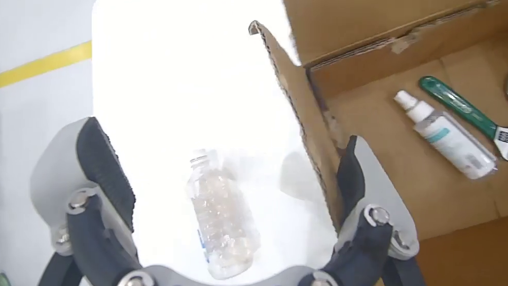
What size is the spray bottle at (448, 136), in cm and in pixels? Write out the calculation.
Physical span ≈ 14.1 cm
Opposite edges: (399, 91), (488, 173)
Span in pixels = sqrt((488 - 399)^2 + (173 - 91)^2) = 121 px
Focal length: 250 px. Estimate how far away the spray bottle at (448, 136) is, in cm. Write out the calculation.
Distance from the camera = focal length * physical span / span in pixels = 250 * 14.1 / 121 = 29.1 cm
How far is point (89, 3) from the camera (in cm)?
131.9
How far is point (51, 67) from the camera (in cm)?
136.0
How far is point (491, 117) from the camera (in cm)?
29.6
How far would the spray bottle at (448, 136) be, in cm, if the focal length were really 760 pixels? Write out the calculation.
Distance from the camera = focal length * physical span / span in pixels = 760 * 14.1 / 121 = 88.6 cm
